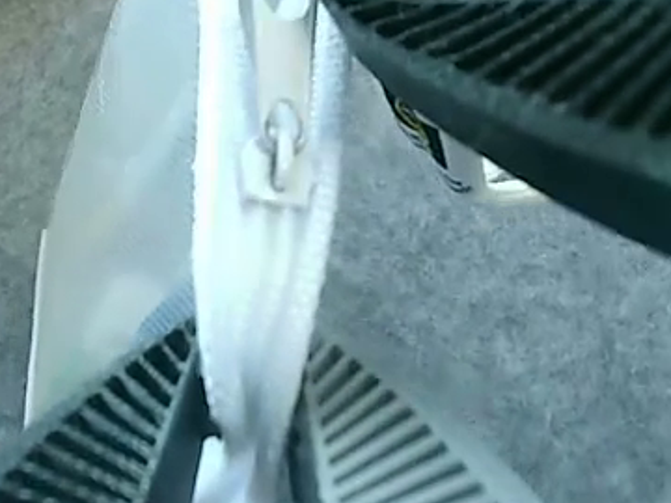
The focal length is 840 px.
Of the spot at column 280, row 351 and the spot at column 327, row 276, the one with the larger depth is the spot at column 327, row 276.
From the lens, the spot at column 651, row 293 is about 11 inches away.
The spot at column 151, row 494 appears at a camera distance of 4 inches.
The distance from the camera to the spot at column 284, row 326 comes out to 5 inches.
